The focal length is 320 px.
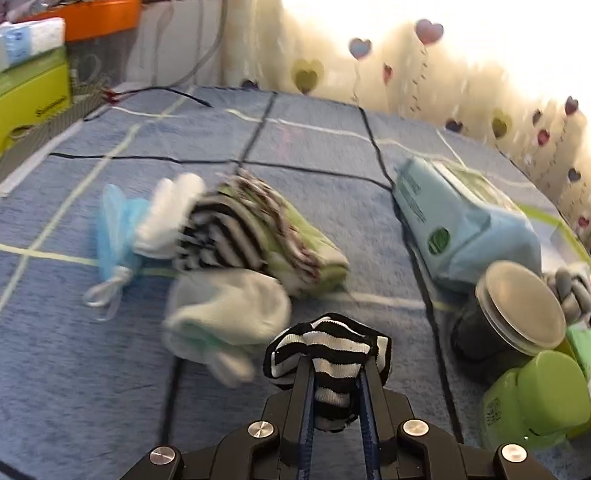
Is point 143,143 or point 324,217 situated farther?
point 143,143

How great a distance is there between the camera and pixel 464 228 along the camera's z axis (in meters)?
0.22

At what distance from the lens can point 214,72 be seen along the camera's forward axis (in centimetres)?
56.5

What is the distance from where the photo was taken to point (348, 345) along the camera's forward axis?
0.362 ft

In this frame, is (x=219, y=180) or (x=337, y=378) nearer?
(x=337, y=378)

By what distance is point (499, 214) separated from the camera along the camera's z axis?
0.683ft

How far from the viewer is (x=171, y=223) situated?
0.21 m

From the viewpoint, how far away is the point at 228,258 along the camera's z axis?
0.17 meters

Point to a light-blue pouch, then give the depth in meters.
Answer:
[116,231], 0.195 meters

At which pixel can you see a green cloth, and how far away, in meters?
(304,247), 0.200 meters

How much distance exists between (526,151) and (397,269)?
0.71 meters

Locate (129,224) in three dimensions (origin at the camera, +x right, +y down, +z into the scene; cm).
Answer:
(-11.8, -1.5, 20.7)

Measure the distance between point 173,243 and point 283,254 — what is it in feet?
0.23

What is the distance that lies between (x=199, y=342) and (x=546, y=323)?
20.0cm

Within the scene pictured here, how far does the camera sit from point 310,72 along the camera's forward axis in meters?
0.56

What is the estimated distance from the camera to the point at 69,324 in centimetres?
16.6

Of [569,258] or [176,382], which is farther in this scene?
[569,258]

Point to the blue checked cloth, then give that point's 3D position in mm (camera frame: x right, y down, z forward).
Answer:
(74, 404), at (-126, 83, 129)

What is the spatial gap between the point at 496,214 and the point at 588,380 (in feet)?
0.53

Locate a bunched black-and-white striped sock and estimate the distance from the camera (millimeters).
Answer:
(325,347), 107 millimeters

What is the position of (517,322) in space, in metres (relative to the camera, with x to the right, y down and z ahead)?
(0.126, 0.043, 0.147)

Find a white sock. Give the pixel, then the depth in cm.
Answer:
[231,315], 14.2 cm
